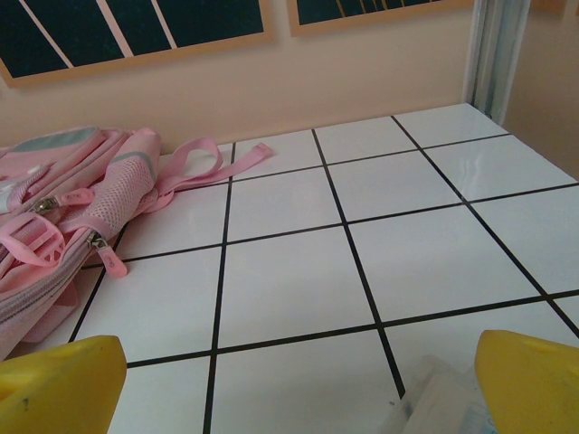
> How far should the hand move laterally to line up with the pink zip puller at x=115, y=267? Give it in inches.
Left 5.4 in
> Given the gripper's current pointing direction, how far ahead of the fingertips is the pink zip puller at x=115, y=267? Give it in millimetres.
160 mm
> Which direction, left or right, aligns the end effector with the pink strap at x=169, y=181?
Left
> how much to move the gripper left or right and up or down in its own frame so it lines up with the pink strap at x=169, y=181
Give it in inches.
Left 5.0 in, down 2.2 in
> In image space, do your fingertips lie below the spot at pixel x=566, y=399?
No
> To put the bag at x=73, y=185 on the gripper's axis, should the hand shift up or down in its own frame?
Down
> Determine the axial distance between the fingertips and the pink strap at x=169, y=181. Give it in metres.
0.280 m
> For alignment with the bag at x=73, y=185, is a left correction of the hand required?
Yes
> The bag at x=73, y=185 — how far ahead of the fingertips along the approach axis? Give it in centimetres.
20.9 cm
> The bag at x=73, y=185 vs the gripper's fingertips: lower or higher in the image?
Higher
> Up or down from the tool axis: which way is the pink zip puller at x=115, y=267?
Down
